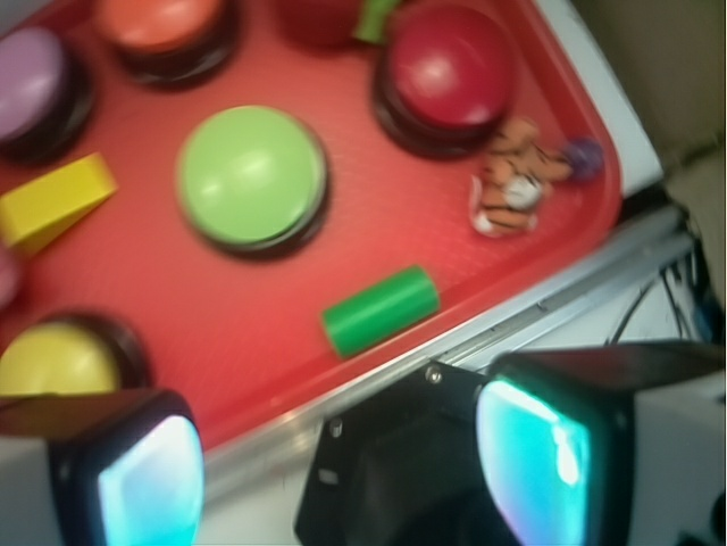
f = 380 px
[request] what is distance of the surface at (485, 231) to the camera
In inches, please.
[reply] Somewhere near 8.4 in.
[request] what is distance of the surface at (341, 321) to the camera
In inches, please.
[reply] Somewhere near 7.7 in.
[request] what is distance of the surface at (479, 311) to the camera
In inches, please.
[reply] Somewhere near 8.3 in.
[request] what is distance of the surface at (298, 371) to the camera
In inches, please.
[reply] Somewhere near 8.5 in.
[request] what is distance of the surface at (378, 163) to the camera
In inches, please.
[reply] Somewhere near 8.9 in.
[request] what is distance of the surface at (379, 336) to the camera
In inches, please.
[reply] Somewhere near 7.8 in.
